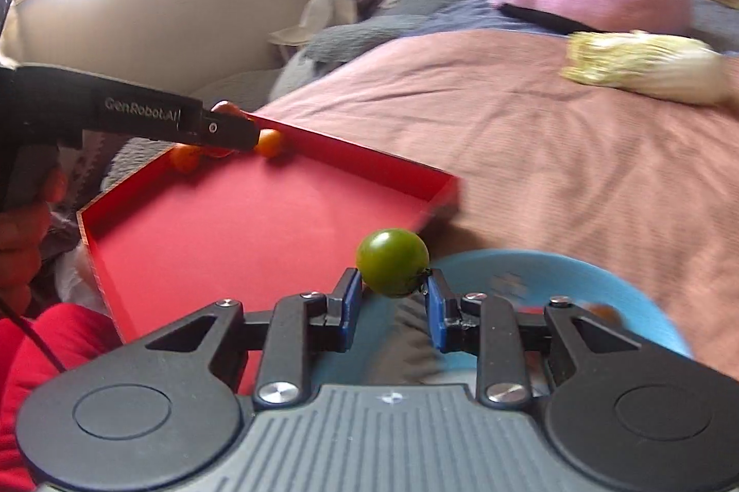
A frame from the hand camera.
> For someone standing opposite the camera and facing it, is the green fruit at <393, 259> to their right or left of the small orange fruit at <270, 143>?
left
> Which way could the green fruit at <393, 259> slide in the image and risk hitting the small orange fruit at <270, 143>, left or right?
left
